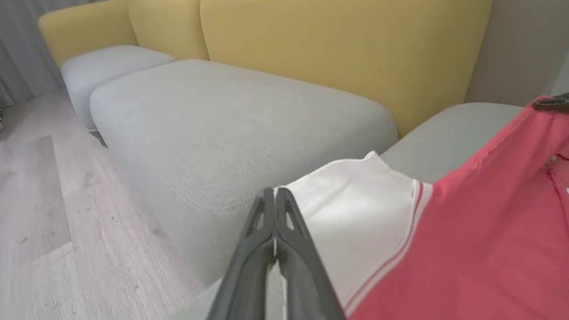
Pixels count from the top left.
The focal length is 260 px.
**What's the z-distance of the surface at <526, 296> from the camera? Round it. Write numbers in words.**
Eight inches

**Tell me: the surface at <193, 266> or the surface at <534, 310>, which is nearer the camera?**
The surface at <534, 310>

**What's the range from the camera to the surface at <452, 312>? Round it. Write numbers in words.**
Eight inches

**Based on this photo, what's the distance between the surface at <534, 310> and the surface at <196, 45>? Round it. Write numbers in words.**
Sixty-one inches

